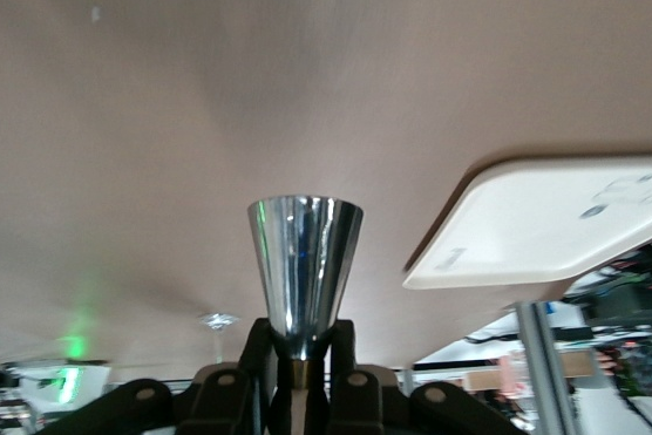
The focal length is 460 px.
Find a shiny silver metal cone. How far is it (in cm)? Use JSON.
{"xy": [305, 233], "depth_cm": 14.1}
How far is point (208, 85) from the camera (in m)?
0.225
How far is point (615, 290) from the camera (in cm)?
66.4
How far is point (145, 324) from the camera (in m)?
0.744
